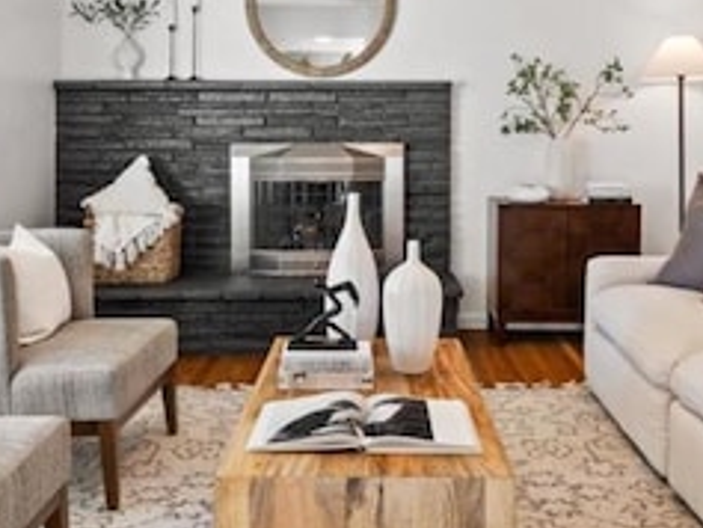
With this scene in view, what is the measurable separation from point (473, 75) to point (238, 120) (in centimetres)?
136

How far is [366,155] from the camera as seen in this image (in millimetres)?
5170

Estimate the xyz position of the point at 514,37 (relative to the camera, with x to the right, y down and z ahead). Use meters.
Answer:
(0.95, -1.31, 5.17)

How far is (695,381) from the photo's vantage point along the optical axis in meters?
2.73

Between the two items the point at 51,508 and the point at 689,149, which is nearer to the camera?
the point at 51,508

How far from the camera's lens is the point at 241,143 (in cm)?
518

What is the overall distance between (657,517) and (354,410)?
3.89 feet

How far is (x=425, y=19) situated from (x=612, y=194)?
144 cm

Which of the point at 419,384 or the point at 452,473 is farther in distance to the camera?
the point at 419,384

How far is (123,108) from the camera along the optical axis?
5138mm

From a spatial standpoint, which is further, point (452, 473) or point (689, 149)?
point (689, 149)

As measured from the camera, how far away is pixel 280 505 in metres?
1.96

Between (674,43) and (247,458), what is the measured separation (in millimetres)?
3591

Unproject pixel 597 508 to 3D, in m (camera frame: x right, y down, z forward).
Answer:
(0.77, 0.74, 2.95)

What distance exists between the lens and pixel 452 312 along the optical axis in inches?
192

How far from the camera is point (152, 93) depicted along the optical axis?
5136 mm

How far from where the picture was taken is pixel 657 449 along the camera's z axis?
3083mm

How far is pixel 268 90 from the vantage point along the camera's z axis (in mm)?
5113

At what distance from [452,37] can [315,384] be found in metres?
3.12

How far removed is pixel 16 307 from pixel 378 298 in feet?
3.70

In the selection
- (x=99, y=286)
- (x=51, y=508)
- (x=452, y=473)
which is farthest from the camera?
(x=99, y=286)

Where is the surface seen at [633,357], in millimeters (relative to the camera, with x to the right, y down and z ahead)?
(1005, 321, 3307)

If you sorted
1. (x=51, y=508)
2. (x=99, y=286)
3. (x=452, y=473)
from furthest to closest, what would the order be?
(x=99, y=286) > (x=51, y=508) > (x=452, y=473)
